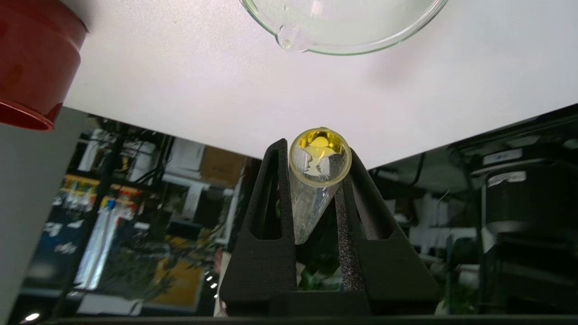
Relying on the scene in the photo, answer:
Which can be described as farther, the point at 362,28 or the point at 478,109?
the point at 478,109

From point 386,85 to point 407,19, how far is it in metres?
0.117

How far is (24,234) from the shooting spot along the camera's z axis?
26.61 inches

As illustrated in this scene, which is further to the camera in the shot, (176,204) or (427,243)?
(427,243)

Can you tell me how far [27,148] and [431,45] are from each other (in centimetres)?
75.9

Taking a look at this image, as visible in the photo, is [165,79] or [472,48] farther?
[165,79]

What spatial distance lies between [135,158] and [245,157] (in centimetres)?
97.5

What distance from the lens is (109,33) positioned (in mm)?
250

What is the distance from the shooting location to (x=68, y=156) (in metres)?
0.786

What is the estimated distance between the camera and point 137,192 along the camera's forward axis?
75.17 inches

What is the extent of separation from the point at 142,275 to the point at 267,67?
2967 millimetres

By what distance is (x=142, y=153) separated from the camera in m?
2.551

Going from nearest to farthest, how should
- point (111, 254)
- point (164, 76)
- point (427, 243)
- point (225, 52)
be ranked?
point (225, 52), point (164, 76), point (111, 254), point (427, 243)

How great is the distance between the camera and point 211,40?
0.766 feet

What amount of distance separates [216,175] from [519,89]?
7.620 feet

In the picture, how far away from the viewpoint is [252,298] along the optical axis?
6.7 centimetres

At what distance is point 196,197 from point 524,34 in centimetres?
285.8

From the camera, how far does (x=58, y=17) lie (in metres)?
0.216

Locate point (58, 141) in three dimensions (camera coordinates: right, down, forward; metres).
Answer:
(-0.571, -0.046, 0.724)

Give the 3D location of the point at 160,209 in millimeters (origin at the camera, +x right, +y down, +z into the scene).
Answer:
(-1166, 454, 2686)

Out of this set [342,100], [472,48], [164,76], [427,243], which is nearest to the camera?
[472,48]

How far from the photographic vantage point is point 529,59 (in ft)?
0.616

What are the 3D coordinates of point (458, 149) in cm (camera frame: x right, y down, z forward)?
(20.6, -1.3, 34.7)
